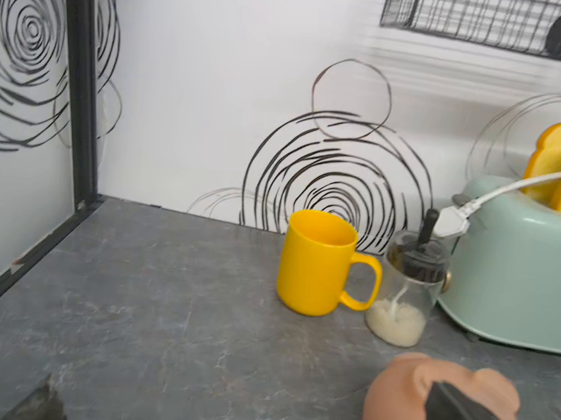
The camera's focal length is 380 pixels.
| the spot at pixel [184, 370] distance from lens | 36.4cm |
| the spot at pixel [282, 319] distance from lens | 45.2cm |
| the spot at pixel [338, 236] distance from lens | 47.8cm |
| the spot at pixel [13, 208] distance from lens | 47.8cm |
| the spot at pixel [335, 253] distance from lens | 42.1cm |
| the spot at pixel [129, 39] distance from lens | 57.3cm |
